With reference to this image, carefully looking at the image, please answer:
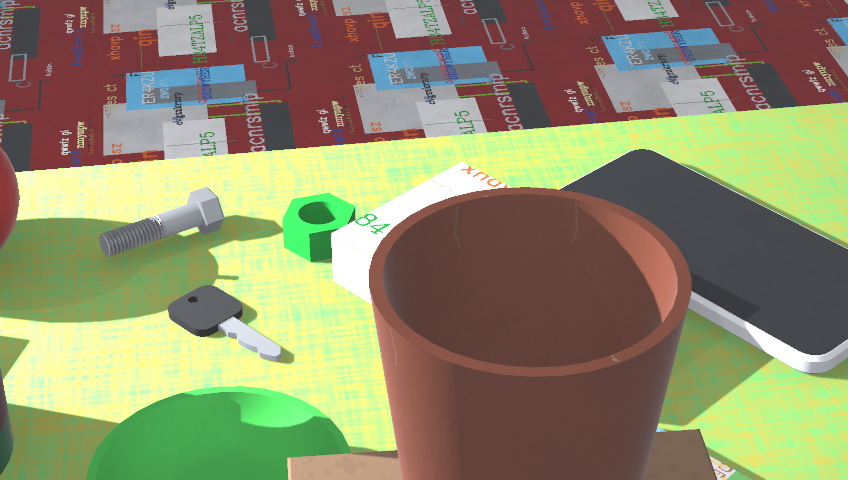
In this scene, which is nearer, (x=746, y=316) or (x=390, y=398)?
(x=390, y=398)

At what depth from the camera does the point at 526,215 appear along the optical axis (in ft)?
1.306

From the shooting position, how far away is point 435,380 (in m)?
0.351

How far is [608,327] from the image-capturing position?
0.402 metres

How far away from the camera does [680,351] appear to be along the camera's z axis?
0.613 m

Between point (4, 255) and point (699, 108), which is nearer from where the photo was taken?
point (4, 255)

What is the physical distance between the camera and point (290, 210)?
0.666 m

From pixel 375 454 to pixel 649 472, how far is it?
0.241ft

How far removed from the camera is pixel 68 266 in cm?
65.9

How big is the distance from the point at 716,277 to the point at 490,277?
9.86 inches

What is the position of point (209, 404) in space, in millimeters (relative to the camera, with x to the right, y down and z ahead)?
(-72, 55, 566)

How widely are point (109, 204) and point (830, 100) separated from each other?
2.031 metres

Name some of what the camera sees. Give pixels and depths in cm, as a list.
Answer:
- nut (315,224): 65.8 cm
- key (220,315): 62.7 cm

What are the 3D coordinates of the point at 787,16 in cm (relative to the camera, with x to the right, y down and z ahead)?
(60.1, -37.0, 280.1)

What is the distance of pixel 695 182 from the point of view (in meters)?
0.691

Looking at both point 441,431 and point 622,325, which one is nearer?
point 441,431

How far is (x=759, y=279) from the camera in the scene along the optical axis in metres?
0.636

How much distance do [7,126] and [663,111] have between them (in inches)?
38.59
